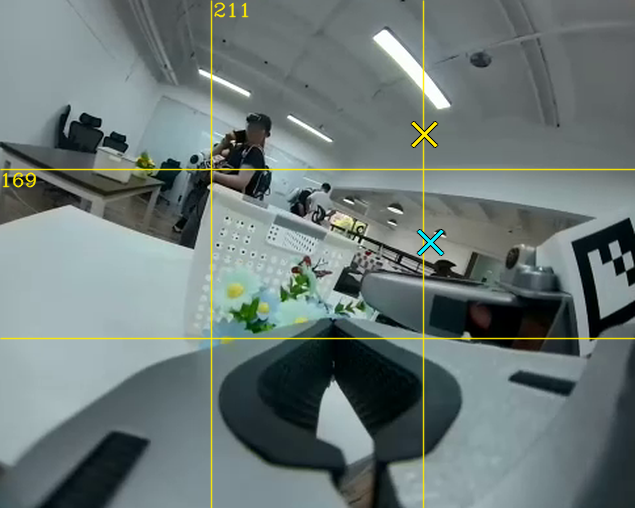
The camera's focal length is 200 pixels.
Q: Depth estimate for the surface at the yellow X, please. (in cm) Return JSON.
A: {"estimate_cm": 332}
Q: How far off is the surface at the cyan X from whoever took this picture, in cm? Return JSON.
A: {"estimate_cm": 606}
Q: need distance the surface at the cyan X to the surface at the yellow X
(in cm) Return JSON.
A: {"estimate_cm": 383}
